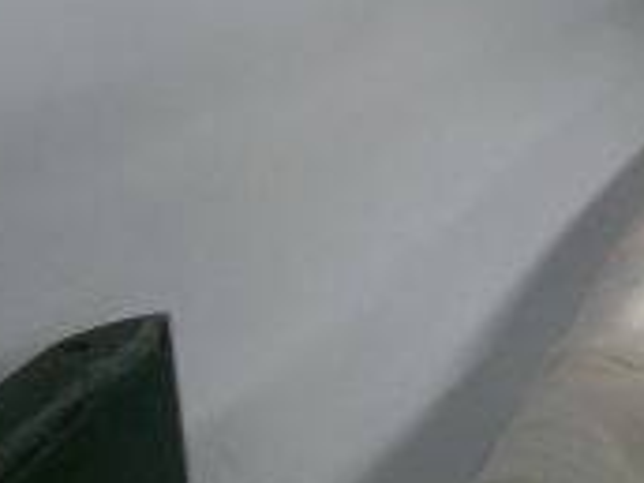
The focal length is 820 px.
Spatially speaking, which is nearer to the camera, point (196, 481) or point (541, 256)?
point (196, 481)

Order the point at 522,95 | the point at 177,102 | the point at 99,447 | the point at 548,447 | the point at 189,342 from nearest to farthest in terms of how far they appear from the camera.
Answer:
the point at 99,447 → the point at 548,447 → the point at 189,342 → the point at 177,102 → the point at 522,95

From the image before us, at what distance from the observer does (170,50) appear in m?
0.153

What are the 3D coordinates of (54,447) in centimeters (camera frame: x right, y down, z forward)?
(-2.1, 1.7, 7.0)

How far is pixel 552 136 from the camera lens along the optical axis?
0.175 metres

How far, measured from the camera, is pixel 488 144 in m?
0.167

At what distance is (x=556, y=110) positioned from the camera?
0.180 metres

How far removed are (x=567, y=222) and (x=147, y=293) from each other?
3.33 inches

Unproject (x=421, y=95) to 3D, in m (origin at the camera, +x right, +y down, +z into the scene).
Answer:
(0.021, -0.030, 0.168)

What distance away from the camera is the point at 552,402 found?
0.367 ft

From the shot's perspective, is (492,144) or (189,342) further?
(492,144)

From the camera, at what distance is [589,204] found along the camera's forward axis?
16.9cm

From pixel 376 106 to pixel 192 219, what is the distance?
0.046 m

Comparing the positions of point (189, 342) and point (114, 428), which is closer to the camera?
point (114, 428)

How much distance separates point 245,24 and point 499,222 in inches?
2.40

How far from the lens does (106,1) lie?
0.154 m

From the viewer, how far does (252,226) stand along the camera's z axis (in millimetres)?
139

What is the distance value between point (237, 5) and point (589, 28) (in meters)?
0.091

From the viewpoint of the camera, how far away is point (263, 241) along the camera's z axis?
5.44 inches

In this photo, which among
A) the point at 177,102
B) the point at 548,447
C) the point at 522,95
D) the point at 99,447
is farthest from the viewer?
the point at 522,95

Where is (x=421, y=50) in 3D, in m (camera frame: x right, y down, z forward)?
(0.021, -0.040, 0.175)

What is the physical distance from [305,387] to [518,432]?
34 mm

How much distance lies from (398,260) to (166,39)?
56 mm
